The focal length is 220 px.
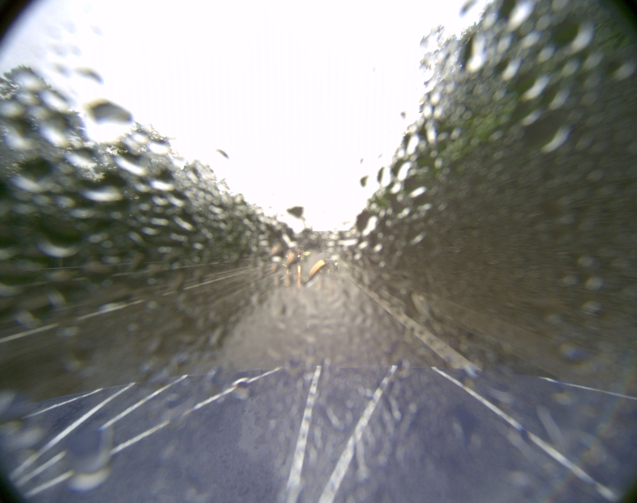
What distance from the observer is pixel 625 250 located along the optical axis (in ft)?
8.70

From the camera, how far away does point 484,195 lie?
5.39 m

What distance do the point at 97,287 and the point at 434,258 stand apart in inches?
451

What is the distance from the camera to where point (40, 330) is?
5439mm

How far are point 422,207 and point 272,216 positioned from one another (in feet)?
238

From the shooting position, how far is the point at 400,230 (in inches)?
427

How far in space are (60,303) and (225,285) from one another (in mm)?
5930

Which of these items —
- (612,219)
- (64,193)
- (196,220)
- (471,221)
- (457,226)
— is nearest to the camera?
(612,219)

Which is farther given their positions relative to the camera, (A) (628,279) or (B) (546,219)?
(B) (546,219)

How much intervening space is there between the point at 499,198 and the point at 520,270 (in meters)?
1.86

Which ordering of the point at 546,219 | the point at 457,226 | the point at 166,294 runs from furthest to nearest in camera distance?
1. the point at 166,294
2. the point at 457,226
3. the point at 546,219

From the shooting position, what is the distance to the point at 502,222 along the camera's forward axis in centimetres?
463

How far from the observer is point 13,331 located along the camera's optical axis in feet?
16.8

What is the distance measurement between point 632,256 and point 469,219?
10.8ft

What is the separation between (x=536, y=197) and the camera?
4.01 metres

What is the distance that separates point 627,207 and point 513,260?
5.14ft

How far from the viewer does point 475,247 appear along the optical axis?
5.19 metres

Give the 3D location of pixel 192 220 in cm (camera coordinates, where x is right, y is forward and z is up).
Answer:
(-2058, 3607, 535)

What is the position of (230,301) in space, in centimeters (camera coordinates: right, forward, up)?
(-313, 780, -167)

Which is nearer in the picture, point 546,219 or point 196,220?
point 546,219

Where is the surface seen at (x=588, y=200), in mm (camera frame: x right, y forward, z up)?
(3789, 3156, 754)

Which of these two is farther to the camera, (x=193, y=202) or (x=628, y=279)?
(x=193, y=202)

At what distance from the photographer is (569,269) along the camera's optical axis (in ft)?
10.4
